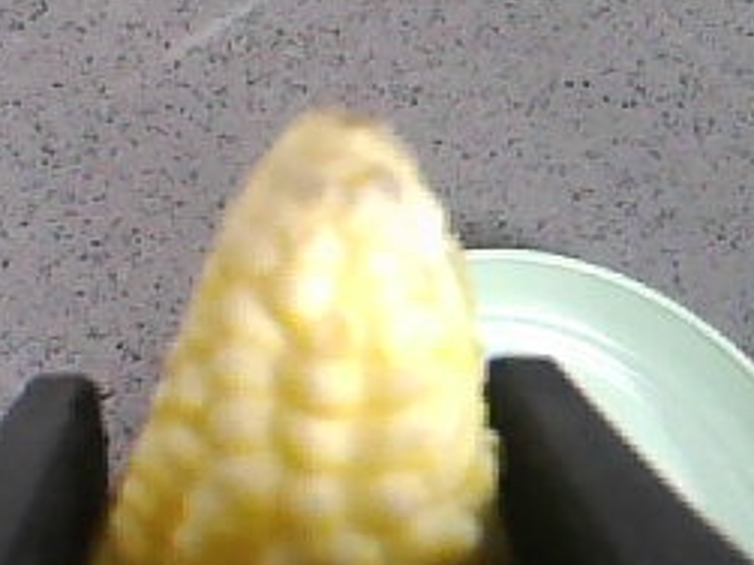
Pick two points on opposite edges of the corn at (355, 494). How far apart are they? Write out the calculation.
Real size ≈ 2.4 cm
Edges: (118, 494), (494, 494)
Size in pixels = 494 - 118 = 376 px
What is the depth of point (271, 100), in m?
0.484
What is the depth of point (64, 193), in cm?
44.8
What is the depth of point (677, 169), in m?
0.512
